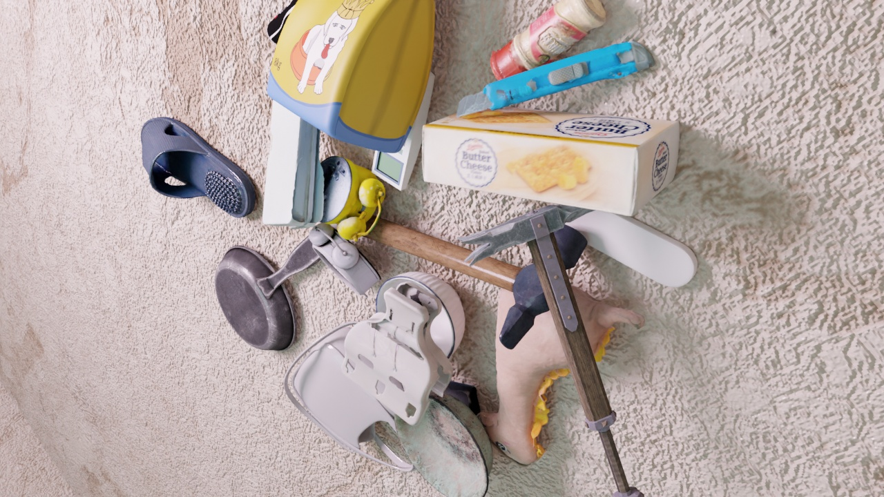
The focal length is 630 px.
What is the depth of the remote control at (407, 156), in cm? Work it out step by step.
Opposite edges: (432, 73), (391, 185)
True size parallel to the image plane ≈ 13.5 cm
Apparent size = √((432 − 391)² + (185 − 73)²) = 119 px
Depth = focal length × true size / apparent size = 630 × 13.5 / 119 = 71.5 cm
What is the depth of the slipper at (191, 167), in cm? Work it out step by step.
Opposite edges: (142, 128), (251, 213)
True size parallel to the image plane ≈ 21.0 cm
Apparent size = √((251 − 142)² + (213 − 128)²) = 138 px
Depth = focal length × true size / apparent size = 630 × 21.0 / 138 = 95.9 cm
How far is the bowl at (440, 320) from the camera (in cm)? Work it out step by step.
Opposite edges: (382, 283), (463, 336)
True size parallel to the image plane ≈ 11.6 cm
Apparent size = √((463 − 382)² + (336 − 283)²) = 97 px
Depth = focal length × true size / apparent size = 630 × 11.6 / 97 = 75.3 cm
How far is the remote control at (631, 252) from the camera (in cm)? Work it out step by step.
Opposite edges: (579, 217), (693, 277)
True size parallel to the image plane ≈ 12.3 cm
Apparent size = √((693 − 579)² + (277 − 217)²) = 129 px
Depth = focal length × true size / apparent size = 630 × 12.3 / 129 = 60.1 cm
